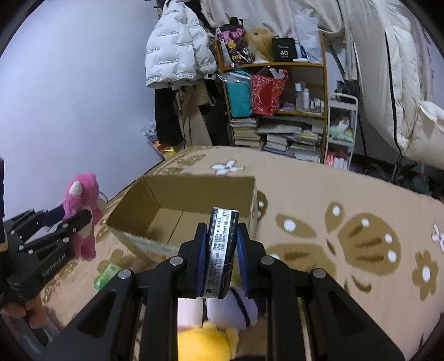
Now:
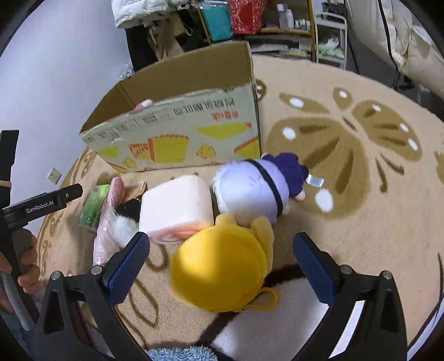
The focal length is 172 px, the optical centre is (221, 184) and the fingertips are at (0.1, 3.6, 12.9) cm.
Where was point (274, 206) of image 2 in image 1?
[244, 322]
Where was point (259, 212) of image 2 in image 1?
[233, 323]
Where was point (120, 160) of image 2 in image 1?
[137, 251]
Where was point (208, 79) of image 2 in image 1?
[218, 200]
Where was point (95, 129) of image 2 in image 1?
[121, 233]
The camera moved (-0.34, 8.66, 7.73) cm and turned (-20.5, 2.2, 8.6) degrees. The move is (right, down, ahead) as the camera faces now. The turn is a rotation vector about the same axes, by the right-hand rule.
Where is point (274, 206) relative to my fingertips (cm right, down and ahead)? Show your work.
Same point in image 1: (244, 322)
Lens distortion: too large to triangulate
Depth ≈ 14.9 cm
Right of the camera ≈ 4.8 cm
Down from the camera ≈ 2.0 cm
From the fingertips = (right, down, depth) - fingertips = (4.8, 2.0, 14.9) - (0.1, 3.6, 12.9) = (4.7, -1.6, 2.0) cm
Between the fingers? no
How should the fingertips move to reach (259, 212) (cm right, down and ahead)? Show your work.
Same point in image 1: (233, 323)
Lens distortion: too large to triangulate
Depth ≈ 14.8 cm
Right of the camera = (x - centre x) * depth / focal length = (259 - 221) * 14.8 / 172 = 3.3 cm
Down from the camera = (y - centre y) * depth / focal length = (212 - 184) * 14.8 / 172 = 2.4 cm
From the fingertips = (right, down, depth) - fingertips = (3.3, 2.4, 14.8) - (0.1, 3.6, 12.9) = (3.2, -1.2, 1.9) cm
Between the fingers? no
